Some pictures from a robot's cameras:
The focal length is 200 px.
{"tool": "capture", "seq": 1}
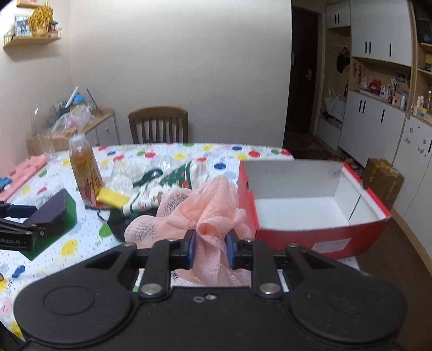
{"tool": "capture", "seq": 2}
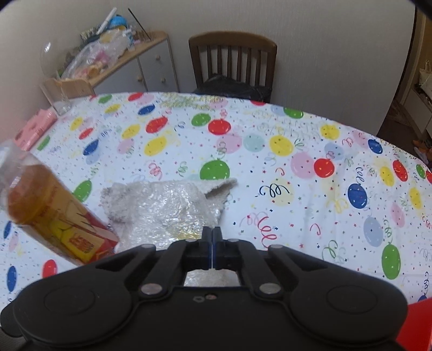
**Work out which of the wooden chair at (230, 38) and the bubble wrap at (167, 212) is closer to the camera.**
bubble wrap

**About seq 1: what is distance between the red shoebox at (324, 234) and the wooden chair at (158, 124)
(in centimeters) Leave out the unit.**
133.2

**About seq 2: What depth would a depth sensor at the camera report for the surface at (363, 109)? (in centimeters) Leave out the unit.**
83.5

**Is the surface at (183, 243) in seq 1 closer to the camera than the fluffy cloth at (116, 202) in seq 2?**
yes

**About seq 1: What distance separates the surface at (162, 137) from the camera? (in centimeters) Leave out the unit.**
141.5

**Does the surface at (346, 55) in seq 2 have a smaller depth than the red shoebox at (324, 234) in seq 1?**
no

